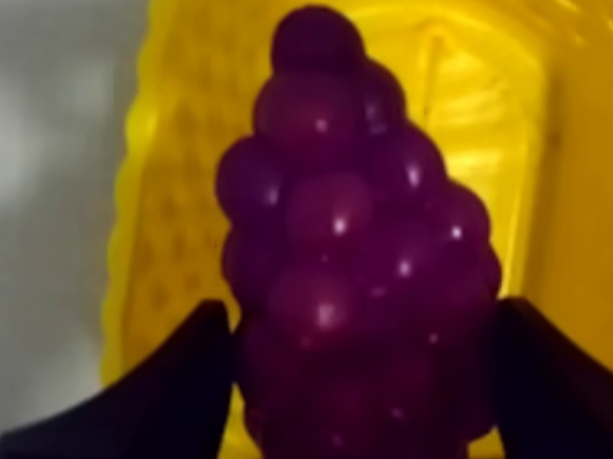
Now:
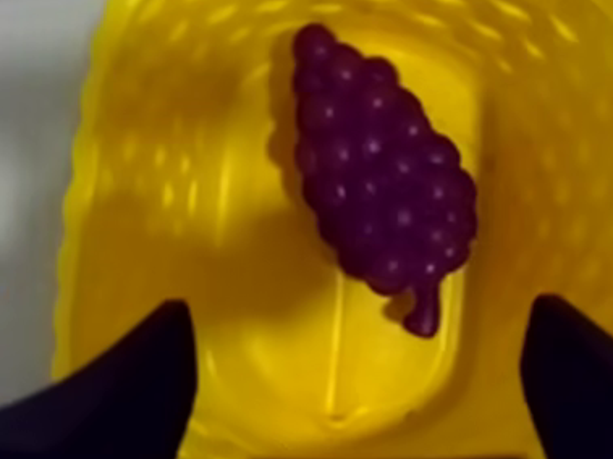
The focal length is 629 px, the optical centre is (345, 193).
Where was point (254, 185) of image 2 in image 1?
hidden
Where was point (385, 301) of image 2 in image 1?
hidden
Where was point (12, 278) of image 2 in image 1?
[44, 243]
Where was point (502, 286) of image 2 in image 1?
[564, 267]
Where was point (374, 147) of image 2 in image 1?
moved
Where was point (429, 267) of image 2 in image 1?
moved
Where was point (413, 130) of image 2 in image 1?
moved
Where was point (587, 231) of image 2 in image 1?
out of view
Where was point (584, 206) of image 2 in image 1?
out of view
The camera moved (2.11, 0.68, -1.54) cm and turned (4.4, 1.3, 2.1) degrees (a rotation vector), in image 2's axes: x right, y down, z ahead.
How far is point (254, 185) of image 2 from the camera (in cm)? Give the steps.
Match in image 1: hidden, so can't triangulate
Depth ≈ 29.8 cm
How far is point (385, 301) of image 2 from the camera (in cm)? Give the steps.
Match in image 1: hidden, so can't triangulate
Depth ≈ 29.6 cm
